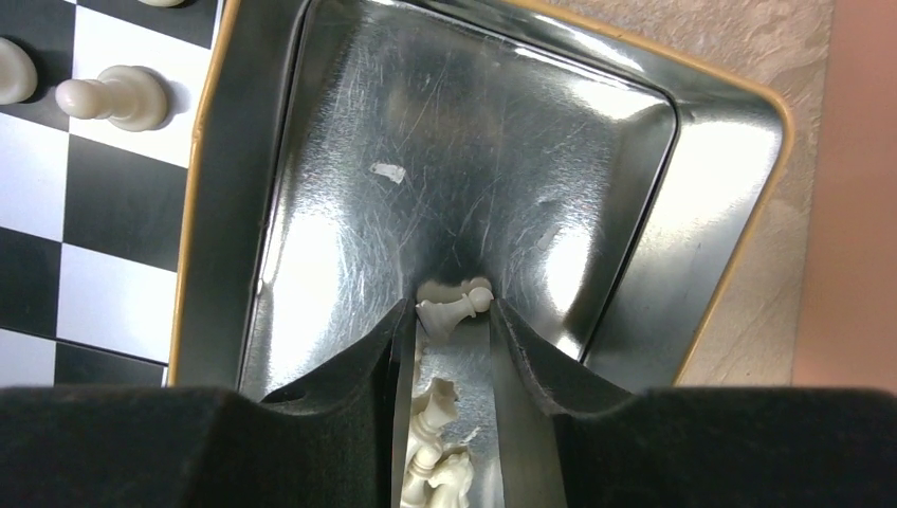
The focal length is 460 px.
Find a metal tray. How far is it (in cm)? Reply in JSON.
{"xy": [450, 142], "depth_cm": 13.8}
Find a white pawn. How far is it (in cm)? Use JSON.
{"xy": [123, 97], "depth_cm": 10.7}
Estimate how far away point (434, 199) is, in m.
0.14
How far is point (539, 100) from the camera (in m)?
0.14
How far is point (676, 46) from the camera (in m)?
0.14
